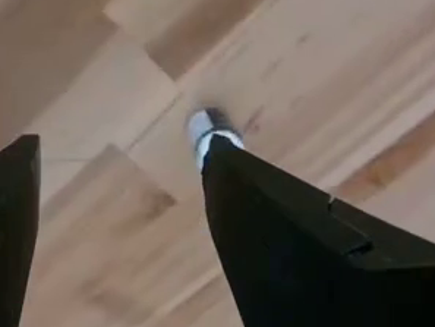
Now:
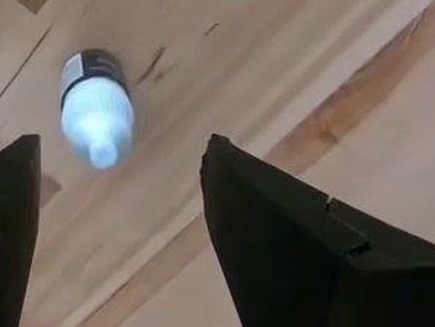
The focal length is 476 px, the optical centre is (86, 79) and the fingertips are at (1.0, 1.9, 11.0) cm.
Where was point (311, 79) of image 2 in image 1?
[367, 140]
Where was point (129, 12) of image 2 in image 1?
[240, 85]
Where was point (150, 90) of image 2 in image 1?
[251, 137]
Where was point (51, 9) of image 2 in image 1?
[186, 80]
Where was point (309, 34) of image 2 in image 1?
[367, 108]
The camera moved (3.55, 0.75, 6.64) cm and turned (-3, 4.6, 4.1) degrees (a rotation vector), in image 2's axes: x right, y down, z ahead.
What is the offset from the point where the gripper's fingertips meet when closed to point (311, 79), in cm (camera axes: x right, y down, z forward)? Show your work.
Match in image 1: (367, 140)
Lens distortion: small
Corrected for the turn = (367, 140) rotated by (3, -4.6, -4.1) degrees = (319, 95)
Shift in y = 95 - 79 = 16 px
Pixels from centre = 95 - 79 = 16 px
Depth = (focal length * move down - pixels from centre * move ahead) / shift = (476 * 0.75 - 16 * 6.64) / 16 = (357 - 106.24) / 16 = 250.76 / 16 = 15.7 cm
Right of the camera = (x - centre x) * depth / focal length = (311 - 86) * 15.7 / 476 = 7.4 cm
Down from the camera = (y - centre y) * depth / focal length = (79 - 79) * 15.7 / 476 = 0.0 cm
Offset = (right, down, depth) - fingertips = (7.4, 0.0, 15.7) - (1.0, 1.9, 11.0) = (6.4, -1.9, 4.7) cm
Between the fingers? no
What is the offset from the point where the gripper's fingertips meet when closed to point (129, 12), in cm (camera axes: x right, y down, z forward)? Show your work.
Match in image 1: (240, 85)
Lens distortion: small
Corrected for the turn = (240, 85) rotated by (3, -4.6, -4.1) degrees = (198, 51)
Shift in x = 198 - 129 = 69 px
Pixels from centre = 198 - 86 = 112 px
Depth = (focal length * move right - pixels from centre * move ahead) / shift = (476 * 3.55 - 112 * 6.64) / 69 = (1689.8 - 743.68) / 69 = 946.12 / 69 = 13.7 cm
Right of the camera = (x - centre x) * depth / focal length = (129 - 86) * 13.7 / 476 = 1.2 cm
Down from the camera = (y - centre y) * depth / focal length = (12 - 79) * 13.7 / 476 = -1.9 cm
Offset = (right, down, depth) - fingertips = (1.2, -1.9, 13.7) - (1.0, 1.9, 11.0) = (0.2, -3.8, 2.7) cm
Between the fingers? no
